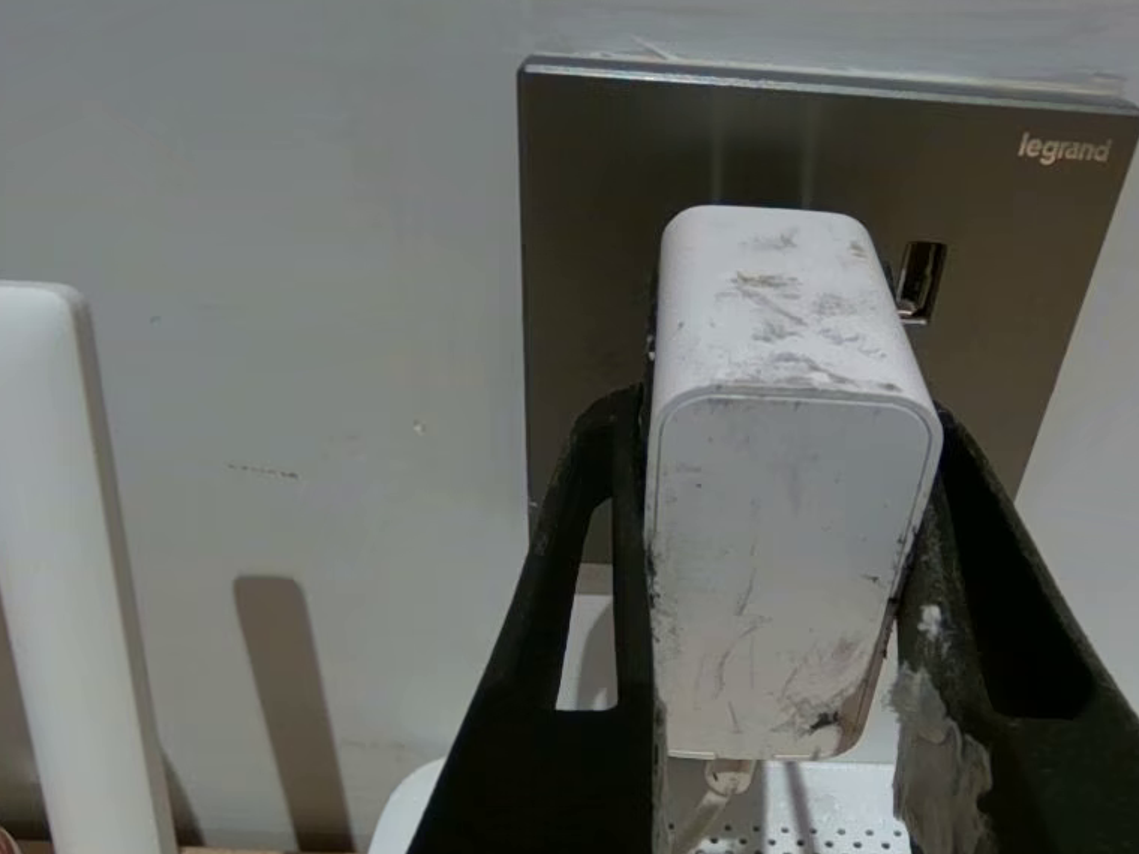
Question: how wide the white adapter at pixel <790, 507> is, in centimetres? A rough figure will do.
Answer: Roughly 3cm.

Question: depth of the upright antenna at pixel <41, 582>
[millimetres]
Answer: Roughly 118mm.

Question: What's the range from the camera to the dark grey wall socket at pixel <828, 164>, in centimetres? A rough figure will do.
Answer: Roughly 15cm.

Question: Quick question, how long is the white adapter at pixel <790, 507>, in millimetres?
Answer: Roughly 71mm.

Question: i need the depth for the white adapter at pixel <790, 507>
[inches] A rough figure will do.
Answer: Roughly 4in.

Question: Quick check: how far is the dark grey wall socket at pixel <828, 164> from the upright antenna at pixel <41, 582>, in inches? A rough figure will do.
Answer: Roughly 5in.

